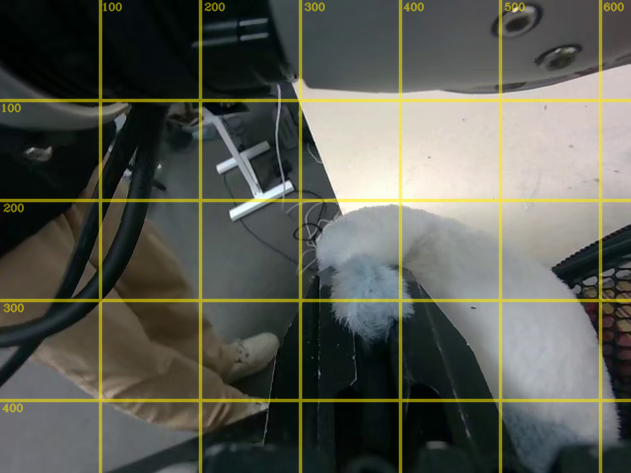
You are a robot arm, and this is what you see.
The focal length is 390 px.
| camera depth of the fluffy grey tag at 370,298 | 7.4 centimetres. |
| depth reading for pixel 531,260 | 9.8 centimetres. |
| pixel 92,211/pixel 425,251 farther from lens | Pixel 92,211. |
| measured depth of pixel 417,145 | 23.6 centimetres. |
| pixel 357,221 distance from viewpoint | 9.8 centimetres. |
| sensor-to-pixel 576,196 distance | 17.4 centimetres. |
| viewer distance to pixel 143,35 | 6.9 centimetres. |
